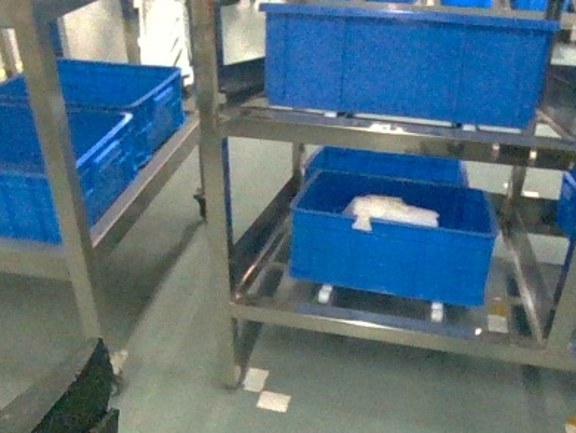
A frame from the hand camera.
Operator: I'm trying to figure out if pixel 302,33 or pixel 37,215 is closer to the camera. Which? Reply in plain English.
Robot: Going with pixel 302,33.
Operator: I'm trying to figure out if pixel 507,130 or pixel 219,392 is closer to the camera. Which? Reply in plain English.
Robot: Going with pixel 507,130.
Operator: I'm trying to figure out if pixel 149,104 or pixel 290,84 is closer to the camera. Which? Reply in plain English.
Robot: Going with pixel 290,84.
Operator: What depth does the camera see pixel 349,327 at, in centimeters? Reply in plain English.
Robot: About 119.7 cm.
Operator: I'd like to know the distance between pixel 290,84 and pixel 149,104. I need it in centimeters. Reply in plain English.
Robot: Around 58.6 cm.
Operator: How far is pixel 219,392 located from pixel 37,215, in centimeters? Reply in plain English.
Robot: About 56.3 cm, straight-line.
